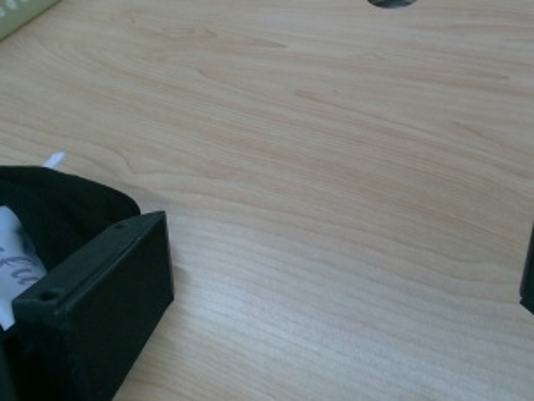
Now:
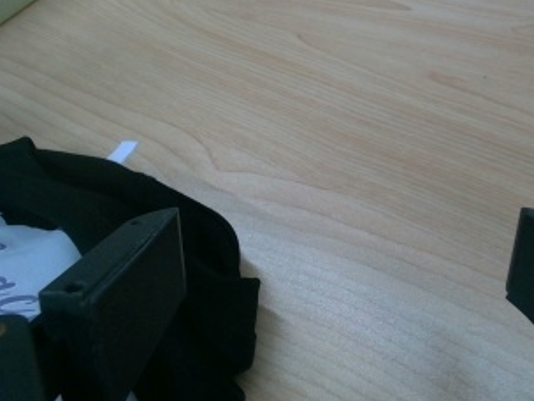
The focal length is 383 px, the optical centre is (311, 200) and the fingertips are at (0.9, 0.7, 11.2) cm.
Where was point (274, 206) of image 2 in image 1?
[176, 193]
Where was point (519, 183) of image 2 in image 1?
[350, 160]
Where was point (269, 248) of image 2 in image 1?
[171, 223]
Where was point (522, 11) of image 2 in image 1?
[365, 43]
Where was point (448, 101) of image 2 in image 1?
[307, 109]
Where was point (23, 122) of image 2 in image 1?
out of view
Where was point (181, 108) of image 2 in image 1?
[105, 131]
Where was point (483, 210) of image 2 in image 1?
[325, 179]
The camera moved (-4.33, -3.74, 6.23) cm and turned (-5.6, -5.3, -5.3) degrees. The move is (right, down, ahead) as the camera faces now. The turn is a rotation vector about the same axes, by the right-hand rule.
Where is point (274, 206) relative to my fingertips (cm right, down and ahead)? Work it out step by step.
In image 1: (176, 193)
Lens distortion: small
With the camera's turn undone = (176, 193) rotated by (5.6, 5.3, 5.3) degrees = (217, 145)
Parallax in y = 145 − 206 = -61 px
Pixels from centre = 145 − 200 = -55 px
Depth = (focal length × move down − pixels from centre × move ahead) ÷ parallax = (383 × (-3.74) − (-55) × 6.23) ÷ (-61) = (-1432.42 − (-342.65)) ÷ (-61) = -1089.77 ÷ (-61) = 17.9 cm
Right of the camera = (x − centre x) × depth ÷ focal length = (274 − 311) × 17.9 ÷ 383 = -1.7 cm
Down from the camera = (y − centre y) × depth ÷ focal length = (206 − 200) × 17.9 ÷ 383 = 0.3 cm
Offset = (right, down, depth) − fingertips = (-1.7, 0.3, 17.9) − (0.9, 0.7, 11.2) = (-2.6, -0.4, 6.7) cm
Between the fingers? no
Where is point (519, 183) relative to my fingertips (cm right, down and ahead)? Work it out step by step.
In image 1: (350, 160)
Lens distortion: small
With the camera's turn undone = (350, 160) rotated by (5.6, 5.3, 5.3) degrees = (392, 126)
Parallax in x = 392 − 519 = -127 px
Pixels from centre = 392 − 311 = 81 px
Depth = (focal length × move right − pixels from centre × move ahead) ÷ parallax = (383 × (-4.33) − 81 × 6.23) ÷ (-127) = (-1658.39 − 504.63) ÷ (-127) = -2163.02 ÷ (-127) = 17.0 cm
Right of the camera = (x − centre x) × depth ÷ focal length = (519 − 311) × 17.0 ÷ 383 = 9.2 cm
Down from the camera = (y − centre y) × depth ÷ focal length = (183 − 200) × 17.0 ÷ 383 = -0.8 cm
Offset = (right, down, depth) − fingertips = (9.2, -0.8, 17.0) − (0.9, 0.7, 11.2) = (8.3, -1.5, 5.8) cm
Between the fingers? no
